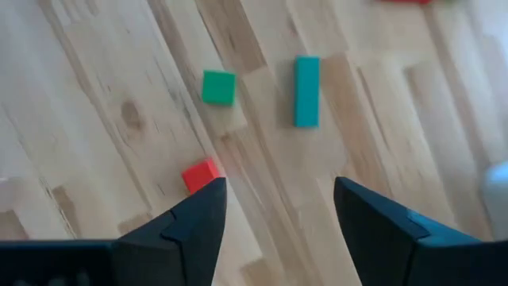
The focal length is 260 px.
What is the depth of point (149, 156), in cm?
27.5
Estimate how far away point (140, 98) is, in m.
0.269
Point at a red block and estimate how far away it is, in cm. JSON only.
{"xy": [202, 173], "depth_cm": 25.2}
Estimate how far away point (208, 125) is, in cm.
27.6
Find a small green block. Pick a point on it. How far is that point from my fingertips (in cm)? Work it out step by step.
Where the fingertips would meet: pixel (283, 187), depth ≈ 10.9 cm
Small green block: pixel (219, 80), depth ≈ 24.4 cm
Forward = object depth - fingertip depth = 24.4 - 10.9 = 13.5 cm
Right of the fingertips ≈ -4.8 cm
Down from the fingertips ≈ -7.8 cm
Straight-line distance = √(forward² + right² + down²) = √(13.5² + (-4.8)² + (-7.8)²) = 16.3 cm
